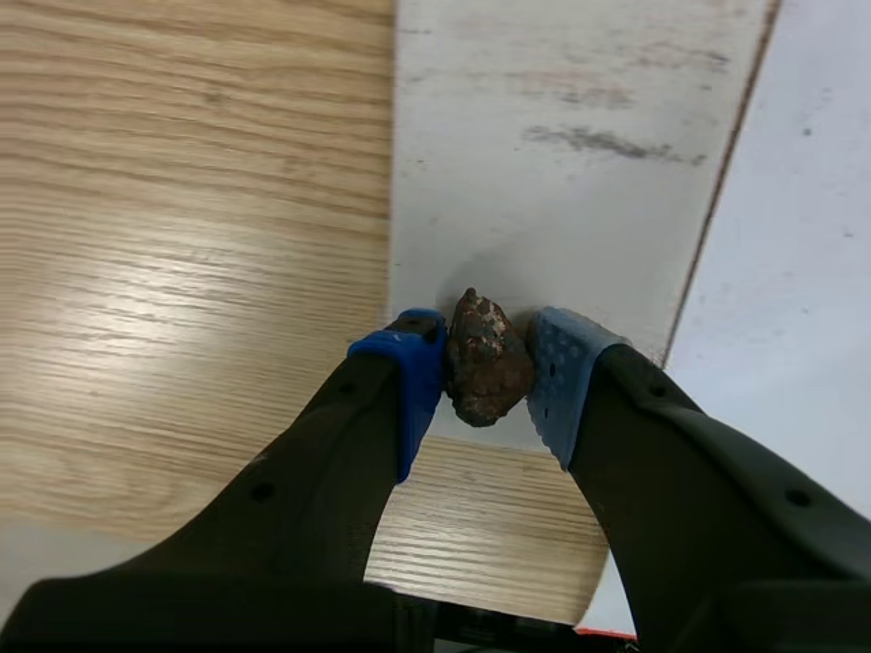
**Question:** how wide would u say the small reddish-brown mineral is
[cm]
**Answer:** Width-wise, the small reddish-brown mineral comes in at 2.0 cm.

